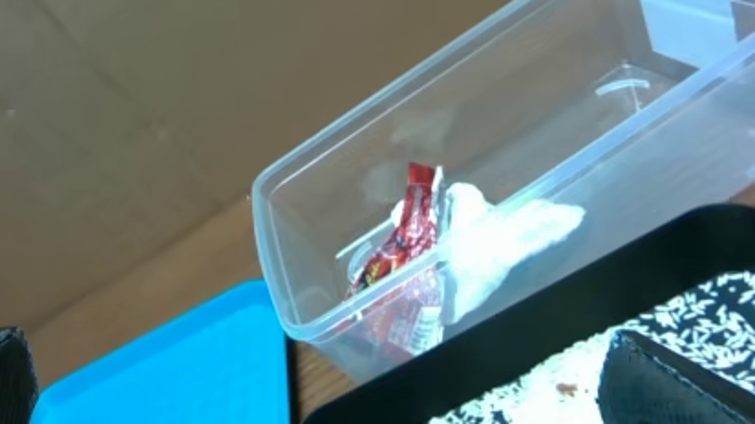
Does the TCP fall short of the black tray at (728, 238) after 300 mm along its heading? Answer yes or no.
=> No.
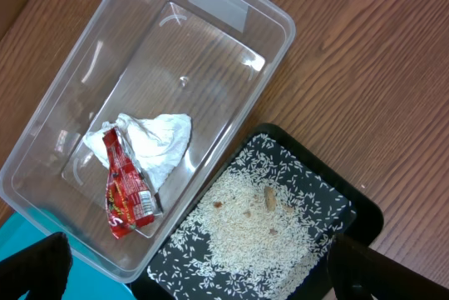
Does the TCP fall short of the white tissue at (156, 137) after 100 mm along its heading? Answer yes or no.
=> Yes.
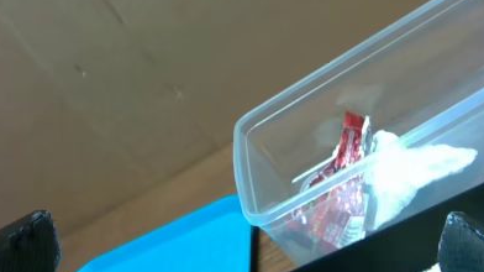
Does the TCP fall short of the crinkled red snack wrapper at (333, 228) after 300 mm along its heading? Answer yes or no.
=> No.
